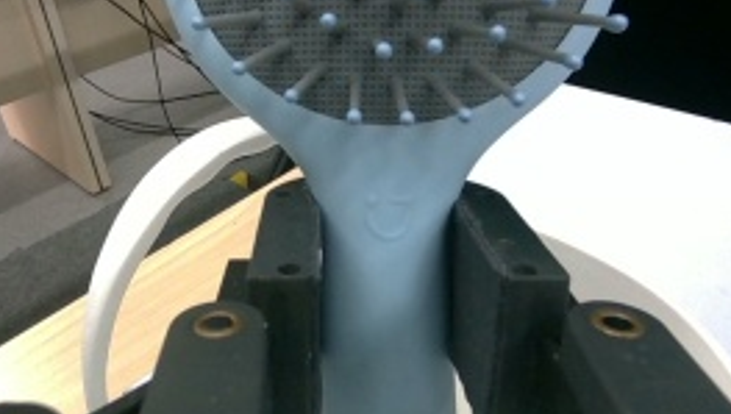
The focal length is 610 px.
further back: the point at [674, 379] or the matt pale-blue plastic paddle hairbrush seen at [382, 218]:
The matt pale-blue plastic paddle hairbrush seen at [382, 218].
the point at [529, 101] camera depth:
89 mm.
depth of the point at [304, 254]:
82 mm.
straight-line distance the point at [168, 318] to the matt pale-blue plastic paddle hairbrush seen at [382, 218]:
271 mm.
the point at [362, 276] camera depth:
94 mm.
the point at [168, 318] camera depth:
331 mm.
distance from camera to the point at [557, 220]:
359 mm.
the point at [165, 320] depth from viewpoint:
330 mm.
